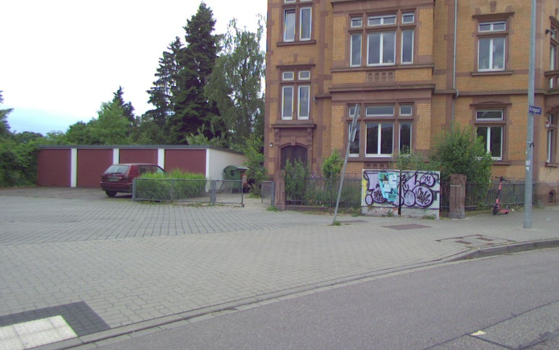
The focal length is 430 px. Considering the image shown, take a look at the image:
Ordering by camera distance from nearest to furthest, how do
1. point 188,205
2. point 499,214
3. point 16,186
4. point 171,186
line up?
point 499,214 → point 188,205 → point 171,186 → point 16,186

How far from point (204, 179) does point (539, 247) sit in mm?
14445

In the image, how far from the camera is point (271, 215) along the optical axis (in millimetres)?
13216

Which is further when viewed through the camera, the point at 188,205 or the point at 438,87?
the point at 438,87

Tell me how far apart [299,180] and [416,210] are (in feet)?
12.7

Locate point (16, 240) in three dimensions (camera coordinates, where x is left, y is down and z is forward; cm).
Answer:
(484, 115, 797)

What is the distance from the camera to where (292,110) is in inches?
824

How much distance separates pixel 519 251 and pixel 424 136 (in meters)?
9.17

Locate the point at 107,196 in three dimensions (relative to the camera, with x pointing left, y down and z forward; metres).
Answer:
(7.45, 0.89, 18.71)

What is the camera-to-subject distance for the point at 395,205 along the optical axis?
513 inches

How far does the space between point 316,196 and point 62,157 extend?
17245mm

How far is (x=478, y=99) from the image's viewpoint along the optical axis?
18.7 m

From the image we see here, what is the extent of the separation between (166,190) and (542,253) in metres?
12.9

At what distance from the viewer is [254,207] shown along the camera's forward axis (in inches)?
594

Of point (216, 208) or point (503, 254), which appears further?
point (216, 208)

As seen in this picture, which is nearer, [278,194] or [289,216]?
[289,216]

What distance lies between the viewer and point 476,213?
13475 mm

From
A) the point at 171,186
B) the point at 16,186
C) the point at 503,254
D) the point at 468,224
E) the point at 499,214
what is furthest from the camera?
the point at 16,186

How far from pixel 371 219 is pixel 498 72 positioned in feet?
33.9

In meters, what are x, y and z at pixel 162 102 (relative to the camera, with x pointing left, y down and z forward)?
(16.97, -10.22, 62.43)

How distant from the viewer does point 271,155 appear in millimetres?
21134

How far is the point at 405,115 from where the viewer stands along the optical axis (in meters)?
17.5

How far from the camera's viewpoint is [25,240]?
7.89 metres
